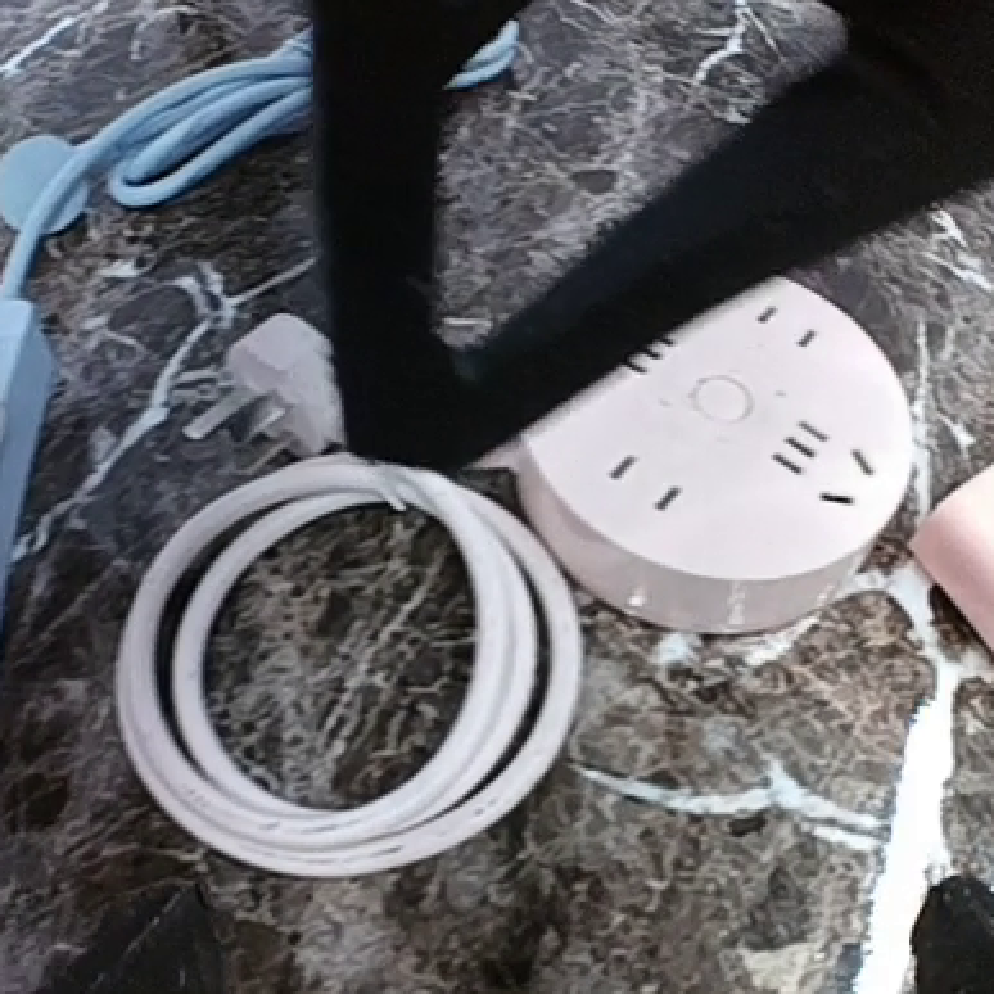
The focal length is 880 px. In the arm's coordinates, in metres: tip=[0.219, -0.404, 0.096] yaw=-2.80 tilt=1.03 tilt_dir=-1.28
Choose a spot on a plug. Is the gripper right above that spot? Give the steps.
Plug: at (281, 368)
Spot straight below the gripper: (550, 977)
Error right in the image ≈ -0.065 m
Error up in the image ≈ 0.129 m
Image right, in the arm's axes = (cos(yaw), sin(yaw)) = (cos(-2.80), sin(-2.80)) = (-0.942, -0.335)
Image up, in the arm's axes = (-sin(yaw), cos(yaw)) = (0.335, -0.942)
Move = error right × image right + error up × image up = -0.065 × (-0.942, -0.335) + 0.129 × (0.335, -0.942) = (0.104, -0.100) m
Goal = tip + move = (0.219, -0.404) + (0.104, -0.100) = (0.323, -0.504) m
Distance to move = √(0.104² + (-0.100)²) = 0.144 m
Lined up (within 0.02 m)? 0.144 ≥ 0.02, so no
